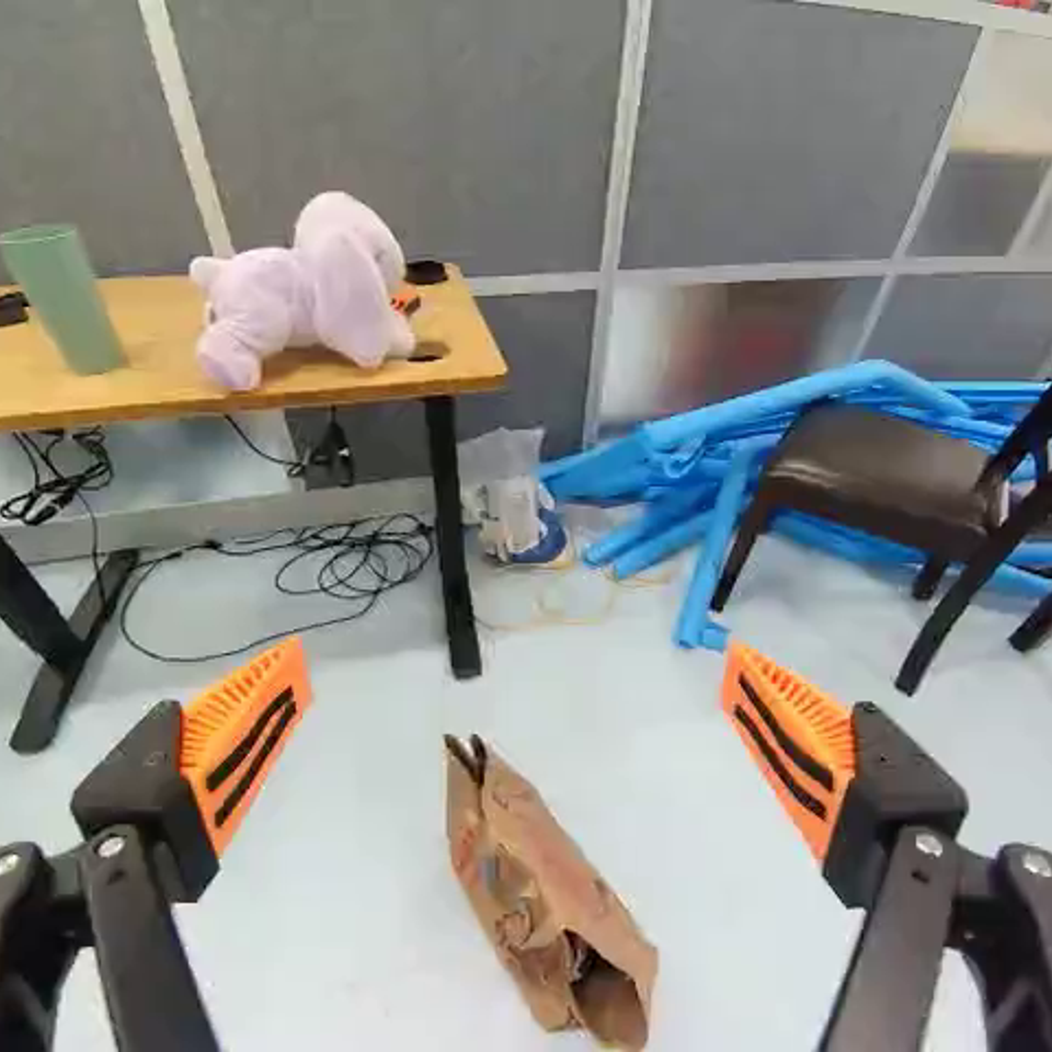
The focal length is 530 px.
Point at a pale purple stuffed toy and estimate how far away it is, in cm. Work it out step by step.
Location: (305, 296)
Edge pixels: (206, 304), (405, 270)
Apparent span = √((405 − 206)² + (304 − 270)²) = 202 px
Physical span ≈ 27.3 cm
Depth = focal length × physical span ÷ apparent span = 530 × 27.3 ÷ 202 = 71.6 cm
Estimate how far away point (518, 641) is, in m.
1.270
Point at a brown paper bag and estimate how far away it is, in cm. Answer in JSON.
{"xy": [540, 899], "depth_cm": 61.1}
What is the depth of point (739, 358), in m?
1.554
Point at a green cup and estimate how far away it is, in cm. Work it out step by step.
Location: (64, 299)
Edge pixels: (33, 310), (93, 288)
Apparent span = √((93 − 33)² + (310 − 288)²) = 64 px
Physical span ≈ 7.7 cm
Depth = focal length × physical span ÷ apparent span = 530 × 7.7 ÷ 64 = 63.8 cm
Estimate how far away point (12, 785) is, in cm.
98.6
